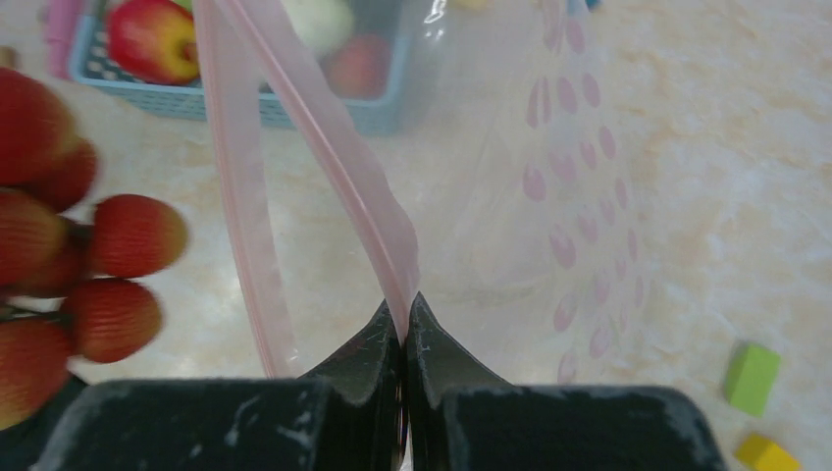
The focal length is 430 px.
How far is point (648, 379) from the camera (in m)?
0.367
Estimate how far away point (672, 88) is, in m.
0.409
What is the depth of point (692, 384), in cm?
36.3
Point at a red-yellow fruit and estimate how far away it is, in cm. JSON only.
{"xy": [111, 304], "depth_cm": 16.3}
